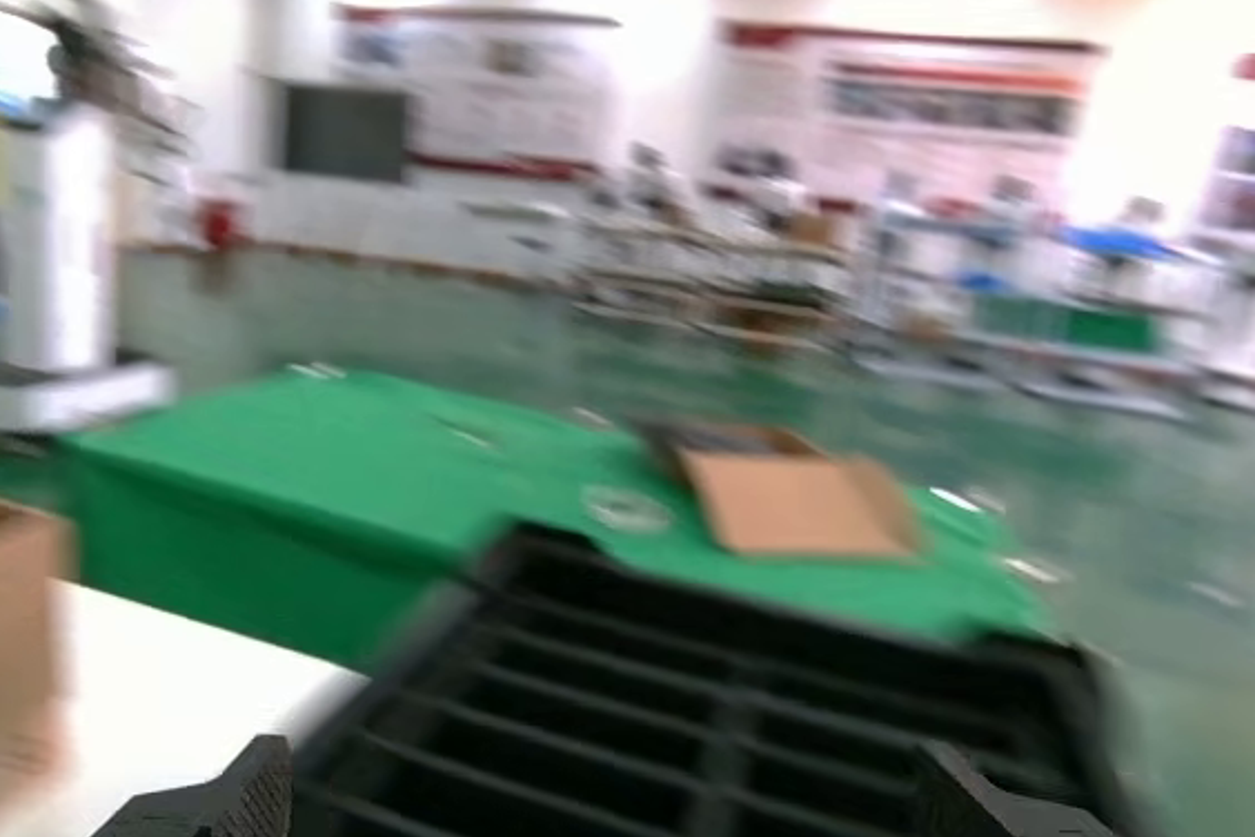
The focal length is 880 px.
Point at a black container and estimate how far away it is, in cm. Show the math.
Location: (590, 740)
Opposite edges: (328, 722), (1100, 722)
Span in the image = 1100 - 328 = 772 px
Actual span: about 36.3 cm
Distance from the camera = focal length * actual span / span in the image = 880 * 36.3 / 772 = 41.4 cm
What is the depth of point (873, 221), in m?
6.404
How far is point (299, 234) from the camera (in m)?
7.942
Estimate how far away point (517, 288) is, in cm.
751.2
